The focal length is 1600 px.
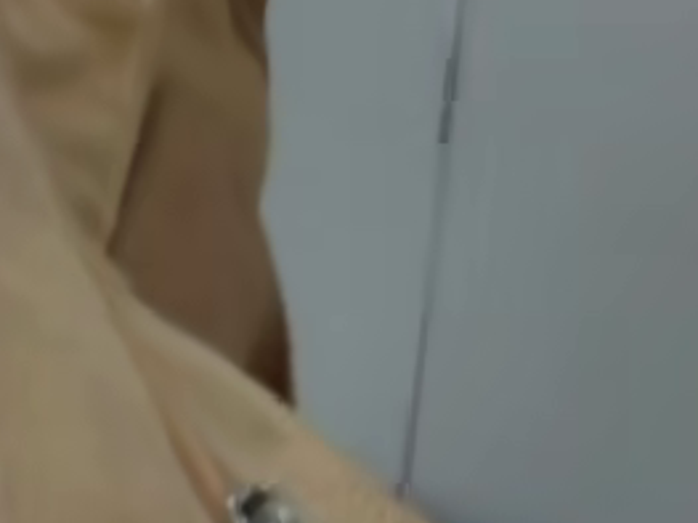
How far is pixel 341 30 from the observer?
29.57 inches

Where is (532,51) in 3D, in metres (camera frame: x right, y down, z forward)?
(0.074, -0.085, 0.650)

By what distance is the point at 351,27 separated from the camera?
2.440 feet

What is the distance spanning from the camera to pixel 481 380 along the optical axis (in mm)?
683

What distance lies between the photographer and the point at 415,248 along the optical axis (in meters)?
0.715

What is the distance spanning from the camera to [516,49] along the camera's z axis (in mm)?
657

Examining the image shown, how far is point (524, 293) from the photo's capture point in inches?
26.01

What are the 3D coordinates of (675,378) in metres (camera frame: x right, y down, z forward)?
(0.123, 0.044, 0.599)

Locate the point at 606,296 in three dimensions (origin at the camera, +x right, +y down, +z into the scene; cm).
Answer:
(10.1, 1.4, 62.5)

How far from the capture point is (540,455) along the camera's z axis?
658 millimetres

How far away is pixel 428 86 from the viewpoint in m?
0.703

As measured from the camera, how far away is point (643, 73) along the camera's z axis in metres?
0.605
